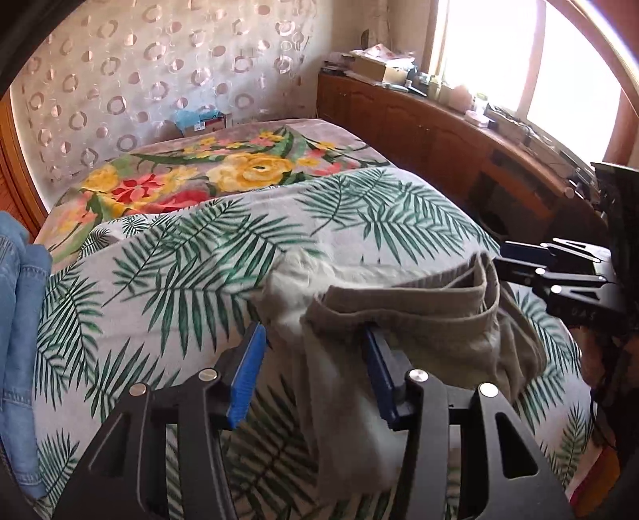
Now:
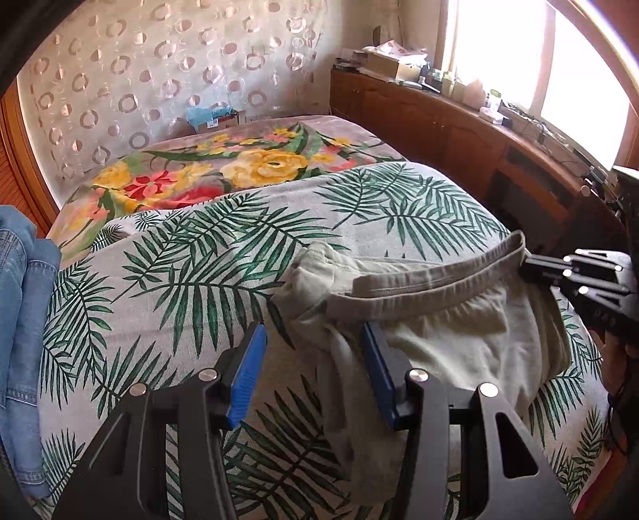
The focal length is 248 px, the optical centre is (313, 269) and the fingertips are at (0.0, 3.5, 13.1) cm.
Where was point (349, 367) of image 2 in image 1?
[327, 366]
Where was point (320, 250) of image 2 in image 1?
[296, 256]
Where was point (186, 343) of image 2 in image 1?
[173, 345]
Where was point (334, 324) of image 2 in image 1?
[311, 326]
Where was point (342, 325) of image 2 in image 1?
[321, 326]
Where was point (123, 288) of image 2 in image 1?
[113, 292]
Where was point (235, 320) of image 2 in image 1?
[218, 323]
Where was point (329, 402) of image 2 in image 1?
[304, 398]
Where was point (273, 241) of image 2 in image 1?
[254, 247]
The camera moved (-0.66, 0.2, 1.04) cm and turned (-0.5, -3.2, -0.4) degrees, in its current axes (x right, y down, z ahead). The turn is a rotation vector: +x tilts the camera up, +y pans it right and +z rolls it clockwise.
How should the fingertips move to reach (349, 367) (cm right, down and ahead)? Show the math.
In image 1: (327, 366)
Lens distortion: too large to triangulate
Depth by eye ≈ 11.2 cm
Right of the camera ≈ 1.7 cm
Down from the camera ≈ 4.7 cm
From the fingertips = (right, down, depth) − fingertips = (1.7, 4.7, 11.2) − (0.0, 3.5, 13.1) = (1.7, 1.2, -1.9) cm
Between the fingers? yes
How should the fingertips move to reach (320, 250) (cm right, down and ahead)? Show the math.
In image 1: (296, 256)
Lens distortion: small
Corrected for the turn = (296, 256) rotated by (0.5, 3.2, 0.4) degrees = (310, 254)
Disparity in x = 310 − 320 = -10 px
Pixels from centre = 310 − 313 = -3 px
Depth = (focal length × move right − pixels from centre × move ahead) / disparity = (248 × (-0.66) − (-3) × 1.04) / (-10) = (-163.68 − (-3.12)) / (-10) = -160.56 / (-10) = 16.1 cm
Right of the camera = (x − centre x) × depth / focal length = (320 − 313) × 16.1 / 248 = 0.5 cm
Down from the camera = (y − centre y) × depth / focal length = (250 − 269) × 16.1 / 248 = -1.2 cm
From the fingertips = (right, down, depth) − fingertips = (0.5, -1.2, 16.1) − (0.0, 3.5, 13.1) = (0.5, -4.7, 3.0) cm
Between the fingers? no
